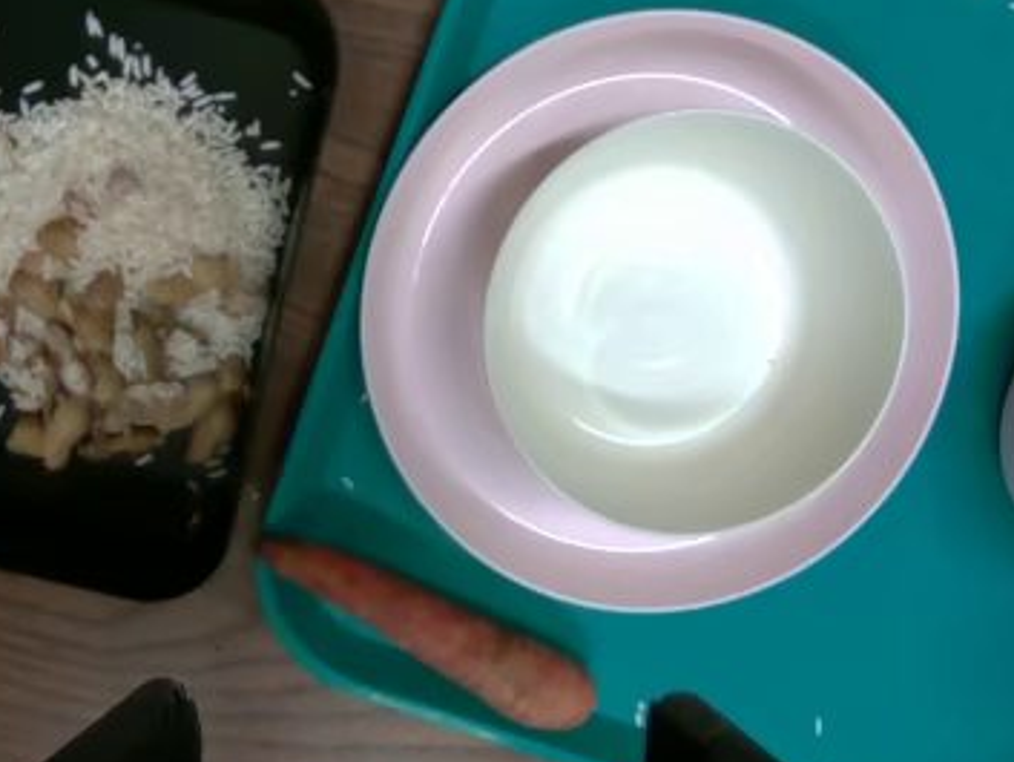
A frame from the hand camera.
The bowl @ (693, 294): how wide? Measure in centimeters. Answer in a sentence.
The width of the bowl @ (693, 294) is 12.4 cm.
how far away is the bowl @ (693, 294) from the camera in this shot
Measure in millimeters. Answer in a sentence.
The z-distance from the camera to the bowl @ (693, 294) is 299 mm.
